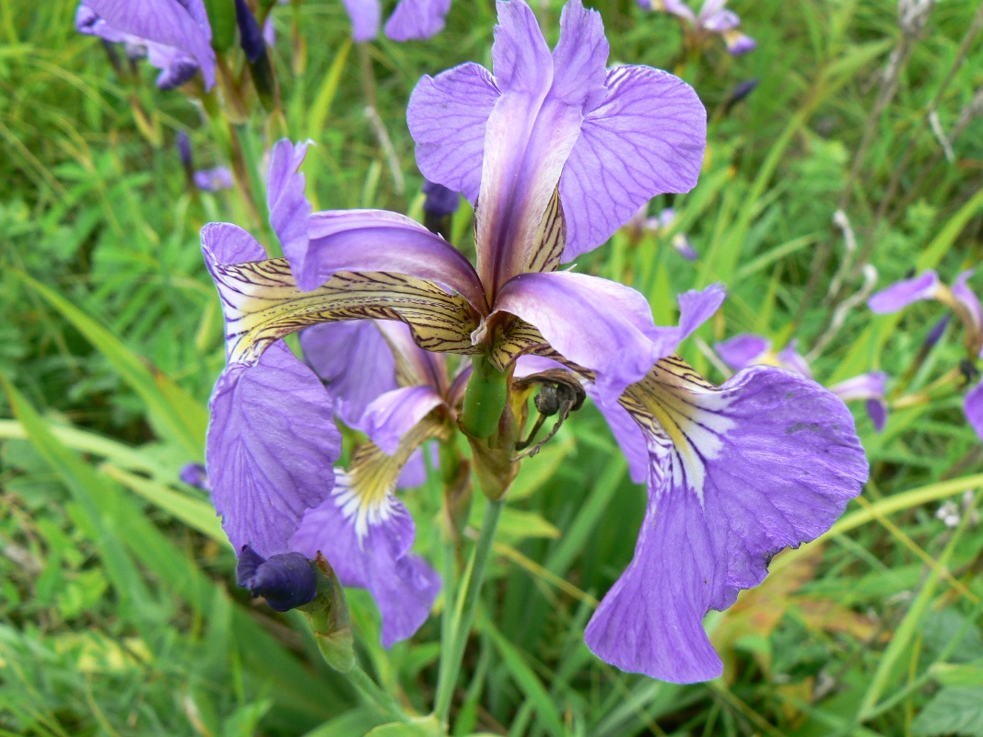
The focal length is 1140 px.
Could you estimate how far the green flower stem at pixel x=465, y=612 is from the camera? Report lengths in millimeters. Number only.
178
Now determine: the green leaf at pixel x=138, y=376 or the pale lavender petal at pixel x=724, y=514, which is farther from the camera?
green leaf
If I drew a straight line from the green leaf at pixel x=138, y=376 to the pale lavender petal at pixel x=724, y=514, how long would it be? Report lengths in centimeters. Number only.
15.8
